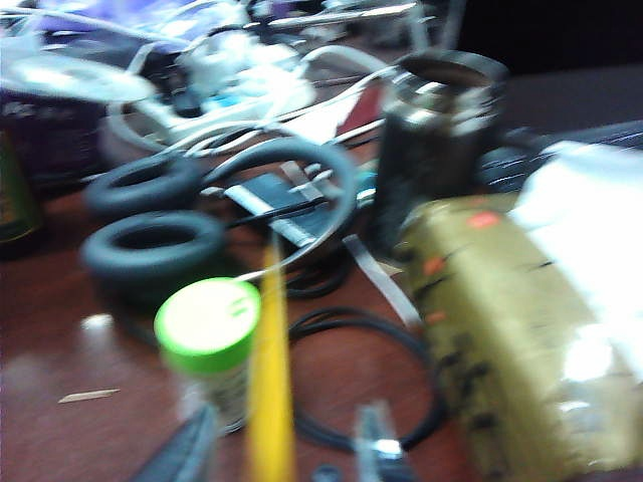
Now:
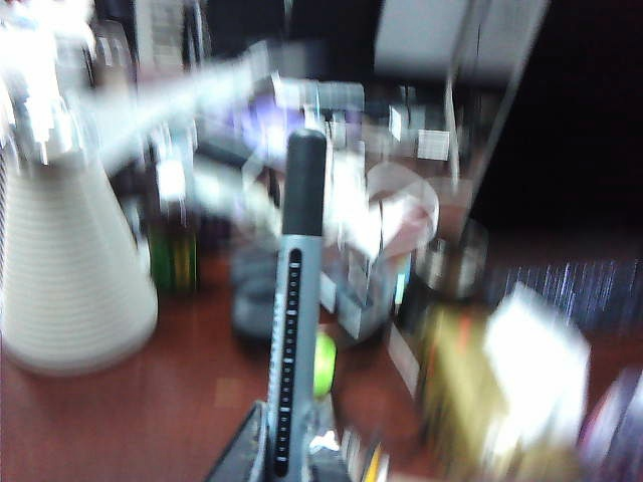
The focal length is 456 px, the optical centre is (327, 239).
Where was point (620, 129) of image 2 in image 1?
out of view
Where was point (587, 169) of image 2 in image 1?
out of view
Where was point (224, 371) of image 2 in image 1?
[81, 359]
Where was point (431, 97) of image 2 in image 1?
out of view
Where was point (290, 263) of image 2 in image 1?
moved
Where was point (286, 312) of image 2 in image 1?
moved
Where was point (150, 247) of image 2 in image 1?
out of view
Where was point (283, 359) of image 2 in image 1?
moved
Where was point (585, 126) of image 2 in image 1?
out of view
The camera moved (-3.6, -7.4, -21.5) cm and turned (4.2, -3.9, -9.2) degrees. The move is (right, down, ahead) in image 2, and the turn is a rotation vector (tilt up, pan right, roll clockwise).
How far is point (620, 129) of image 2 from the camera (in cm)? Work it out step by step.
Match in image 1: out of view, so can't triangulate
Estimated depth ≈ 53.7 cm
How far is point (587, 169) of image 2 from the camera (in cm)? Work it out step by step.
Match in image 1: out of view, so can't triangulate
Estimated depth ≈ 56.2 cm
